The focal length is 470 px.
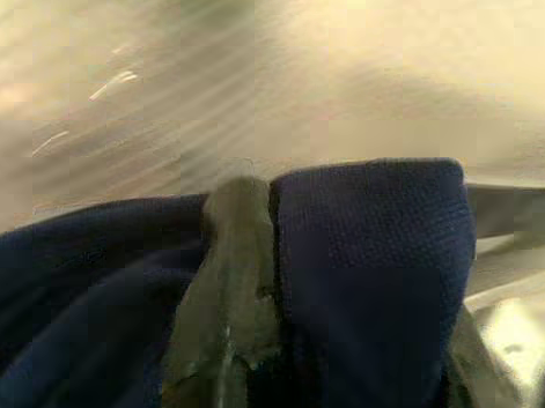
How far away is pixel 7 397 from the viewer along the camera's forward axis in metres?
0.100

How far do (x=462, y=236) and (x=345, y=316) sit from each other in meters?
0.018

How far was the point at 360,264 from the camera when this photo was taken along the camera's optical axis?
0.206 ft

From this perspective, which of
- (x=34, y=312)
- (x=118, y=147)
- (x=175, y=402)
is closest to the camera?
(x=175, y=402)

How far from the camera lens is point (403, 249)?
61mm

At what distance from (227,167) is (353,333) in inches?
4.60

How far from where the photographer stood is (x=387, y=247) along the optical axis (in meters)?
0.062

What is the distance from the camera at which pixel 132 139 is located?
0.145m

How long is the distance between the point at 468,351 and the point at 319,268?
22 mm

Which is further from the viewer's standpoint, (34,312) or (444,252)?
(34,312)

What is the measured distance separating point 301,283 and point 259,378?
13 mm

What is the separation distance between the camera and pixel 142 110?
0.140 m

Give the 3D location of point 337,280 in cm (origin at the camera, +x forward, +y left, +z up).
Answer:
(6.3, -0.8, -1.0)

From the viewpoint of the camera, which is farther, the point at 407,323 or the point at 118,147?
the point at 118,147

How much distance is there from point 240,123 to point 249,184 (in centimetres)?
8.5

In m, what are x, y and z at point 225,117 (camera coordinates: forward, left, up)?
(0.156, 0.016, 0.029)

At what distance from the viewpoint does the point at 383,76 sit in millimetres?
181

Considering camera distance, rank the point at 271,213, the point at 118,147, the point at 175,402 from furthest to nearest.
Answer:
the point at 118,147 > the point at 271,213 > the point at 175,402

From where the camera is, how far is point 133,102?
0.137 meters

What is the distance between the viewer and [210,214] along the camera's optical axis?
0.078 meters

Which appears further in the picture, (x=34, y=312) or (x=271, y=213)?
(x=34, y=312)

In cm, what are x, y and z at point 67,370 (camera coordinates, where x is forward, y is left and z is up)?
(10.0, 4.3, -3.5)
